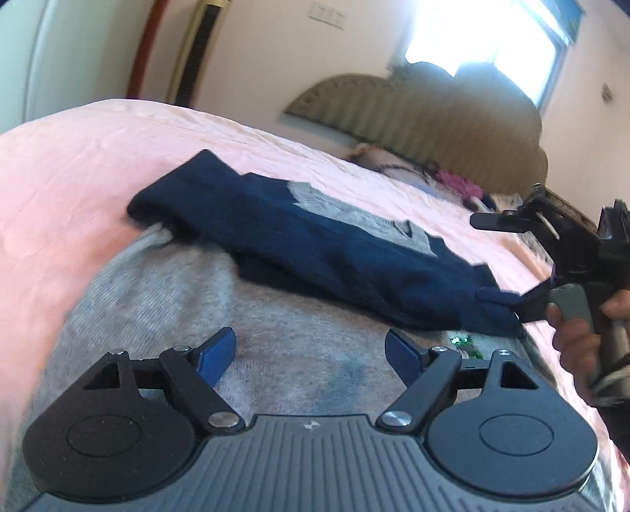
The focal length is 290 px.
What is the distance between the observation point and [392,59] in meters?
1.109

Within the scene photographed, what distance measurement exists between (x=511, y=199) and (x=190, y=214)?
6.040ft

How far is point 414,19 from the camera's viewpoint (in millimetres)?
991

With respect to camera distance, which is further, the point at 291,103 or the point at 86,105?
the point at 291,103

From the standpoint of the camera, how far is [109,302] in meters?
0.125

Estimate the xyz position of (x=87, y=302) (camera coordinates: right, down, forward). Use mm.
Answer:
(-109, 20, 114)

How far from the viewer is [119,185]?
8.67 inches

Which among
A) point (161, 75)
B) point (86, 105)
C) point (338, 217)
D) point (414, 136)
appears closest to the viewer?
point (338, 217)

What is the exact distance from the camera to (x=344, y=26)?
1.000 m

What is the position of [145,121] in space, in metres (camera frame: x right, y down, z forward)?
(-0.267, -0.228, 0.385)

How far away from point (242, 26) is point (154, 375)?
1.374 m

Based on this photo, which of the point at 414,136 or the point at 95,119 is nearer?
the point at 95,119

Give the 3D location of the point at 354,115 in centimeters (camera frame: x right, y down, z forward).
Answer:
(20.4, -67.2, 122.8)

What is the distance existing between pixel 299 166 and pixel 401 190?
0.886 ft

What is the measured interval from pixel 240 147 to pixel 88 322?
38.3cm

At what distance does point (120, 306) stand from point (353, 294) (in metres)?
0.152

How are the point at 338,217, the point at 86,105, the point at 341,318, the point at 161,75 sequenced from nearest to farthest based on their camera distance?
the point at 341,318 → the point at 338,217 → the point at 86,105 → the point at 161,75

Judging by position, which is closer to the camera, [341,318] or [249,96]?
[341,318]

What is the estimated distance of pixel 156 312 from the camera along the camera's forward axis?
13.7 cm

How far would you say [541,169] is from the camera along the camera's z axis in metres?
1.453

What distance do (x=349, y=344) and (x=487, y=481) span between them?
0.466ft

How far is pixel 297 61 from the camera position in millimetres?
1074

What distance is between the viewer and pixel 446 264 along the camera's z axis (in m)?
0.342
